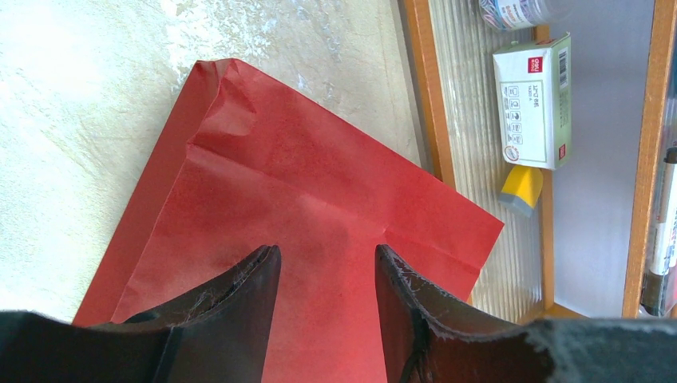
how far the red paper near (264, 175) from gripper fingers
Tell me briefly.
Measured from the fingertips, the red paper near (264, 175) is 4.6 cm away.
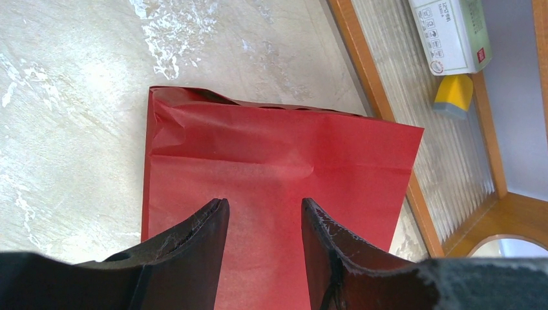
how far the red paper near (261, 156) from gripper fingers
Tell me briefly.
Measured from the fingertips, the red paper near (261, 156) is 7.3 cm away.
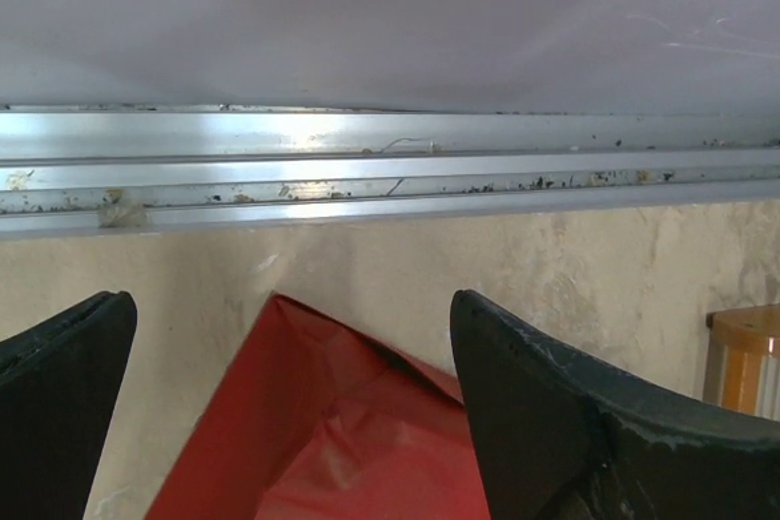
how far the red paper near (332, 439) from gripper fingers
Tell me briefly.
Measured from the fingertips, the red paper near (332, 439) is 4.4 cm away.
